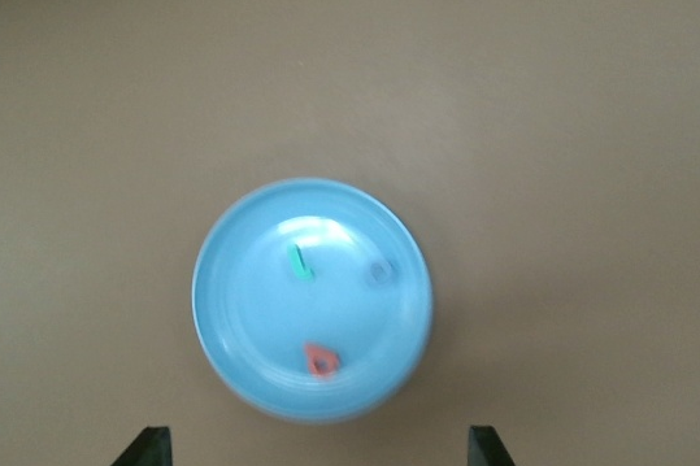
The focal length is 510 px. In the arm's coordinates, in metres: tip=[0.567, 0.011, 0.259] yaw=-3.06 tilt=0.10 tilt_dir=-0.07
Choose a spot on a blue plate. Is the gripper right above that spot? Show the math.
Blue plate: pixel (313, 296)
Spot straight below the gripper: (372, 298)
Offset right in the image ≈ -0.050 m
Offset up in the image ≈ 0.002 m
Image right, in the arm's axes = (cos(yaw), sin(yaw)) = (cos(-3.06), sin(-3.06)) = (-0.997, -0.082)
Image up, in the arm's axes = (-sin(yaw), cos(yaw)) = (0.082, -0.997)
Move = offset right × image right + offset up × image up = -0.050 × (-0.997, -0.082) + 0.002 × (0.082, -0.997) = (0.050, 0.002) m
Goal = tip + move = (0.567, 0.011) + (0.050, 0.002) = (0.617, 0.013) m
Distance to move = √(0.050² + 0.002²) = 0.050 m
Lined up (within 0.02 m)? 0.050 ≥ 0.02, so no
